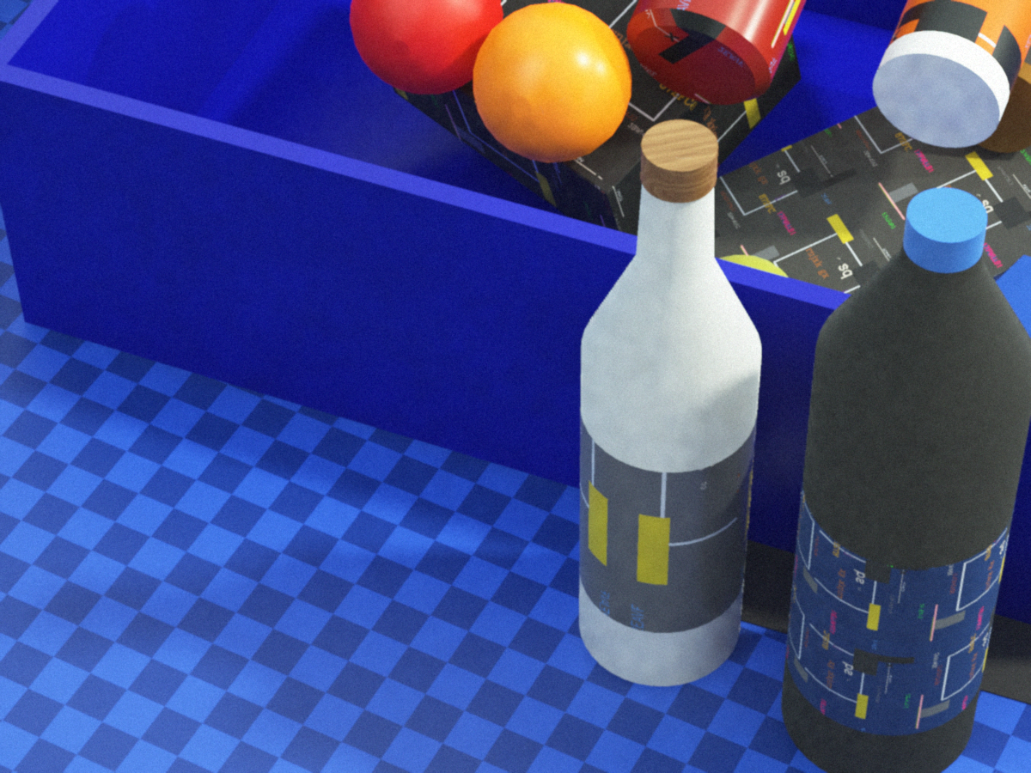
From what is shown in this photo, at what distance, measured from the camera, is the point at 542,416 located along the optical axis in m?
1.323

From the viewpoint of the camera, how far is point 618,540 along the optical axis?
120.2 centimetres

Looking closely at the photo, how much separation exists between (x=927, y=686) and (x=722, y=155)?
1.205ft

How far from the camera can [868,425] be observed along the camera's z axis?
3.492 feet

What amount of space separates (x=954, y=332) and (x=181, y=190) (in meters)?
0.427

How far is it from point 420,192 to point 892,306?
0.279 meters

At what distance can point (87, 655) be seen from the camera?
50.61 inches

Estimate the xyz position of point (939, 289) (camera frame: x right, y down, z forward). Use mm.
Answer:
(160, -37, 1038)

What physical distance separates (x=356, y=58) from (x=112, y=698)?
45.9cm

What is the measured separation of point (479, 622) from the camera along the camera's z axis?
1296 millimetres

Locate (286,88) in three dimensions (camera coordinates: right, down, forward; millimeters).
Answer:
(-130, -168, 1553)

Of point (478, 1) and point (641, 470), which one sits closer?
point (641, 470)

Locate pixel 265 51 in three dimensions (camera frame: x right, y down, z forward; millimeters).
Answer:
(-143, -193, 1576)

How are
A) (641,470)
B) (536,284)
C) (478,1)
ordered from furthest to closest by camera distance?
(478,1)
(536,284)
(641,470)

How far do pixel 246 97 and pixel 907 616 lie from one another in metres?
0.579

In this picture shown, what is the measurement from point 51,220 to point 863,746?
48.0cm

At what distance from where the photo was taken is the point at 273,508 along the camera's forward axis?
134.6 cm

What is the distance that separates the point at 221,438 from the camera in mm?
1378

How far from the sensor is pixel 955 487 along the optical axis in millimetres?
1080

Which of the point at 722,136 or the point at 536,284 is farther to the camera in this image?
the point at 722,136

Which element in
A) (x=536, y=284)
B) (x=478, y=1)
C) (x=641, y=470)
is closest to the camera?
(x=641, y=470)

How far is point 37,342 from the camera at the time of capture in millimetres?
1425
